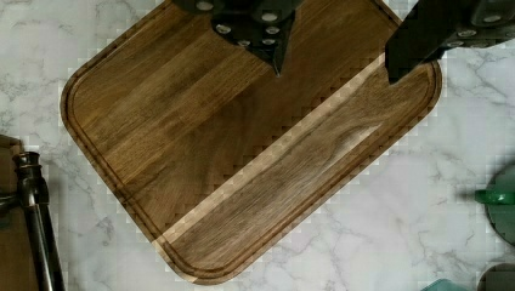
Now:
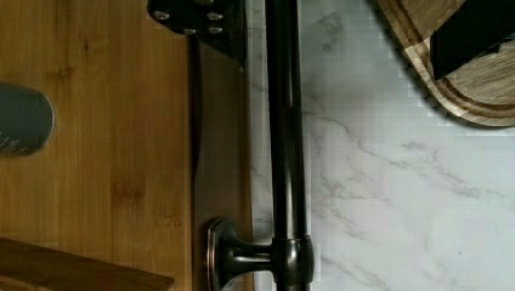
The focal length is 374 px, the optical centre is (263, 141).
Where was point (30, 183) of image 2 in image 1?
out of view
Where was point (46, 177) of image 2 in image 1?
out of view
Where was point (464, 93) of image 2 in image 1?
[193, 265]
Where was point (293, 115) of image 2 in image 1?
out of view
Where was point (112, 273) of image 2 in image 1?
out of view
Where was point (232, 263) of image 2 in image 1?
out of view
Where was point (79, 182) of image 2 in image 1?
out of view
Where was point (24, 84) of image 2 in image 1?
out of view
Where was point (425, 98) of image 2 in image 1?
[176, 268]
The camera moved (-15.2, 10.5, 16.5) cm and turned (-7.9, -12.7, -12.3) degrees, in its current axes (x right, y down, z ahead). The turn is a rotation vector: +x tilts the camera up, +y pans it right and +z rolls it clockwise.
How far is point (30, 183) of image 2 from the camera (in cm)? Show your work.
Same point in image 1: out of view, so can't triangulate
Depth ≈ 23.2 cm
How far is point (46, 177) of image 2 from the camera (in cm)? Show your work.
Same point in image 1: out of view, so can't triangulate
Depth ≈ 22.9 cm
